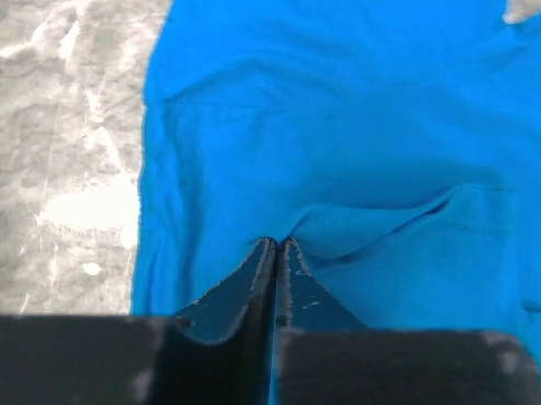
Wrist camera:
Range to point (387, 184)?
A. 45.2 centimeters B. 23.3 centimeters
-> B
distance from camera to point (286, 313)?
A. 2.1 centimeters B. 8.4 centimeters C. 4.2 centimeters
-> B
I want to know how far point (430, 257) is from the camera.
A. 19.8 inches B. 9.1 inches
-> B
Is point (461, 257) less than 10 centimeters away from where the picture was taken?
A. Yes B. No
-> B
